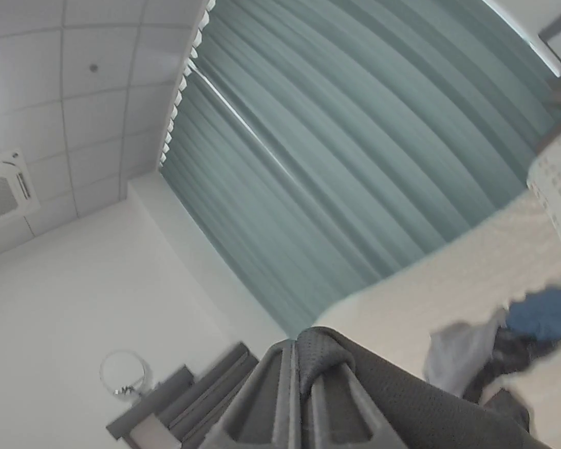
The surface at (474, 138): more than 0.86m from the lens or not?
yes
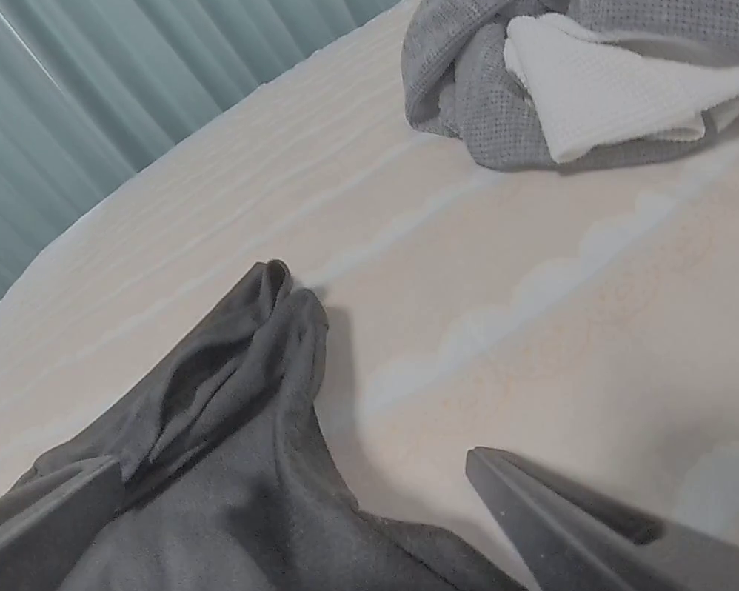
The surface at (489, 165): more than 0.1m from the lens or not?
yes
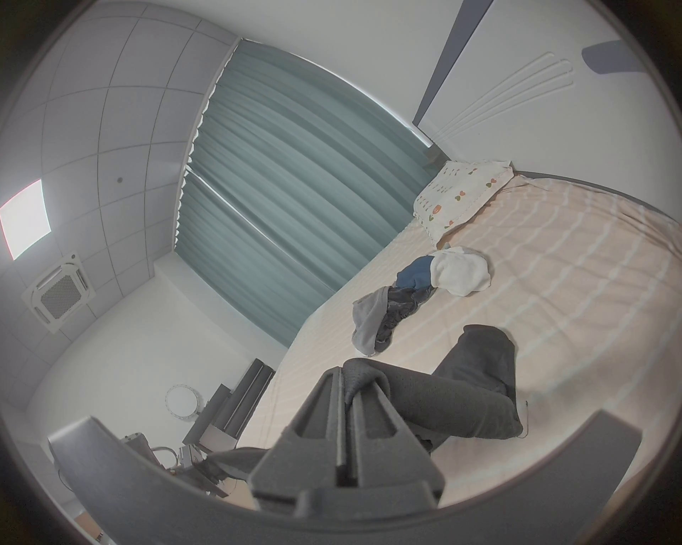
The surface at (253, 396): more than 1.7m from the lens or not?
yes
